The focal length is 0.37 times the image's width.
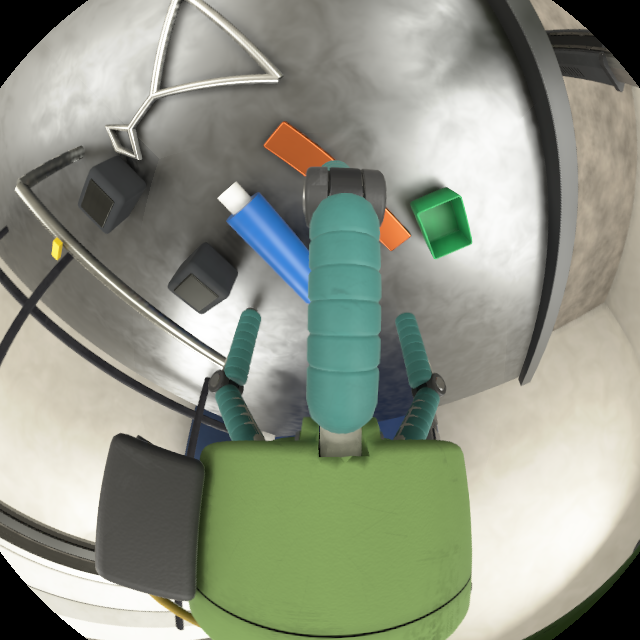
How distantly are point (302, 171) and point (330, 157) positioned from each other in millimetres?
46

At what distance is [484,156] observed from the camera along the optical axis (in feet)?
0.849

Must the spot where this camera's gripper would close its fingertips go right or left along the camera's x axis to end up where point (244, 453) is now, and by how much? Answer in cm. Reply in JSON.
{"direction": "left", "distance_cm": 2.0}

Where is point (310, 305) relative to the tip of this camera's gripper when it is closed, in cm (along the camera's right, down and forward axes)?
(-0.7, 1.9, -8.7)

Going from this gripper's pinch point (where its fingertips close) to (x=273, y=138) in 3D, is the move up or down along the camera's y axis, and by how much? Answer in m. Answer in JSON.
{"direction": "up", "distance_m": 0.230}

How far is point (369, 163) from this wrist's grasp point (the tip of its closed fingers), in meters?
0.283

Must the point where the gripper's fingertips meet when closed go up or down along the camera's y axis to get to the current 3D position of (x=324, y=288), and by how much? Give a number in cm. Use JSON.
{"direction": "down", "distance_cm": 1.6}

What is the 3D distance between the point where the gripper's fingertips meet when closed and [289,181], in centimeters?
28.2

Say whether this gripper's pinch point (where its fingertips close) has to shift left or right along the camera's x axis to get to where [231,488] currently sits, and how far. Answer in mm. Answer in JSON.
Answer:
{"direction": "left", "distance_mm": 22}

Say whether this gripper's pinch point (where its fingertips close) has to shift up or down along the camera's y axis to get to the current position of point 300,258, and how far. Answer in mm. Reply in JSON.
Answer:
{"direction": "up", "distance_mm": 78}

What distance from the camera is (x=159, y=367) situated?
815mm

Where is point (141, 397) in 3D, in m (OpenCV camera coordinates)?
(-2.467, 1.071, 2.525)

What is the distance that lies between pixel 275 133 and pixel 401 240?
268 mm

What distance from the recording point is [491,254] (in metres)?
0.403

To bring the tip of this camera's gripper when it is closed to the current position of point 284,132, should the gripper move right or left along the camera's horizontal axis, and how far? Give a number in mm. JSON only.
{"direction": "left", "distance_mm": 54}

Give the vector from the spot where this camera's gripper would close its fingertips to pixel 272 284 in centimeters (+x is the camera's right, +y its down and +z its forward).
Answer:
(-10.6, -5.3, 36.1)

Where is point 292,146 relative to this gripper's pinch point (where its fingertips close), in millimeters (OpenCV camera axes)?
(-44, -220, 141)

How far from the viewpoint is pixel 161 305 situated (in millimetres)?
540

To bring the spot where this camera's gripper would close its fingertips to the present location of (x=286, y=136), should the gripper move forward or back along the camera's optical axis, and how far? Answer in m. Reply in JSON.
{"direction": "forward", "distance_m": 0.129}
